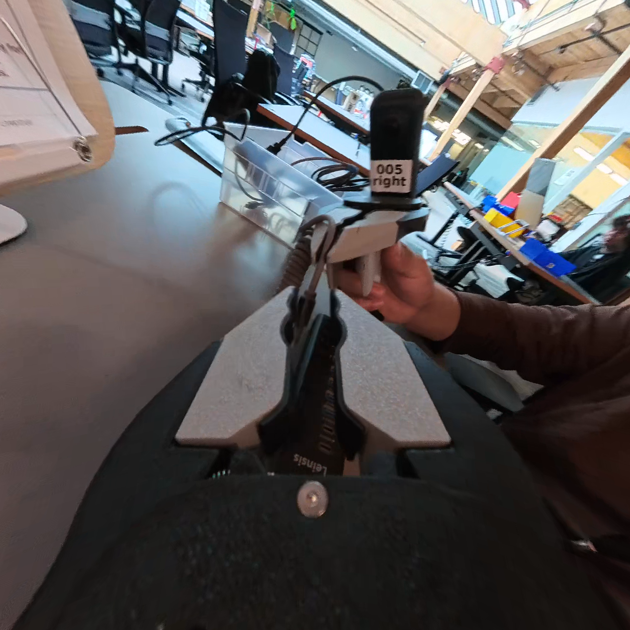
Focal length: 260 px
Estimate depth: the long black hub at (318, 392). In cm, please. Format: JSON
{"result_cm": 21.1}
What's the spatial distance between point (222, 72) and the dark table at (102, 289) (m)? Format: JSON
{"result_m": 2.048}
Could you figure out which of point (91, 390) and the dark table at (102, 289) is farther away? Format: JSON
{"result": "dark table at (102, 289)"}
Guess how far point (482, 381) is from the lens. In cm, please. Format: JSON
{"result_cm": 50.4}
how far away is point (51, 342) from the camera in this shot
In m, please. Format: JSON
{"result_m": 0.174}
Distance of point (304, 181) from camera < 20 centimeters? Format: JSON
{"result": false}
